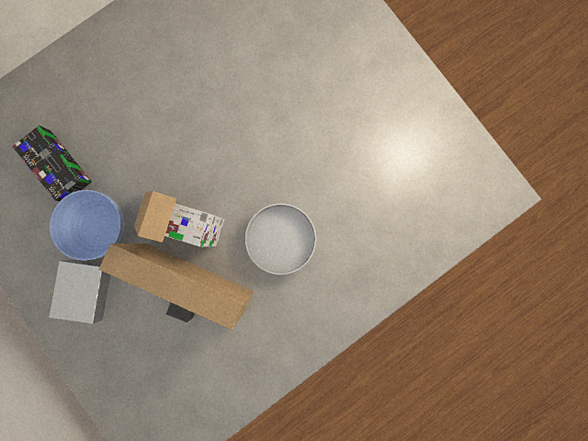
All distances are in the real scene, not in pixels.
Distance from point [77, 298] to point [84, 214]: 0.153 meters
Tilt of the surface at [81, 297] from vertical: 90 deg
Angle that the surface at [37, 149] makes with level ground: 0 deg
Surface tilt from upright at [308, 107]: 90 deg
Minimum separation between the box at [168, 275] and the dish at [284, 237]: 0.046 meters
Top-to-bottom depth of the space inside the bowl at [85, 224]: 0.046 meters
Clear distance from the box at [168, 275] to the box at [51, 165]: 0.159 meters
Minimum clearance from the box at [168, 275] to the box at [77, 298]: 0.048 meters
